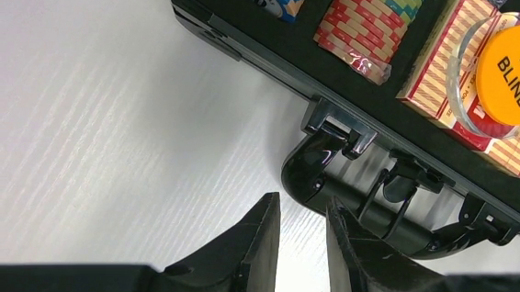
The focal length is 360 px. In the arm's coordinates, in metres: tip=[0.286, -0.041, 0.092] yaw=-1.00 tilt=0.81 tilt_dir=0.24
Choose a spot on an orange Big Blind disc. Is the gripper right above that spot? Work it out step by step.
Orange Big Blind disc: at (516, 74)
Spot straight below the gripper: (261, 177)
Gap right in the picture ≈ 0.111 m
Gap up in the picture ≈ 0.057 m
Picture right, in the arm's axes = (cos(yaw), sin(yaw)) = (cos(-1.00), sin(-1.00)) = (0.540, -0.841)
Picture up, in the arm's axes = (-sin(yaw), cos(yaw)) = (0.841, 0.540)
Move = gap right × picture right + gap up × picture up = 0.111 × (0.540, -0.841) + 0.057 × (0.841, 0.540) = (0.108, -0.063) m
Goal = tip + move = (0.286, -0.041) + (0.108, -0.063) = (0.394, -0.104) m
Length of the move = √(0.108² + (-0.063)²) = 0.125 m
Lined up (within 0.02 m)? 0.125 ≥ 0.02, so no
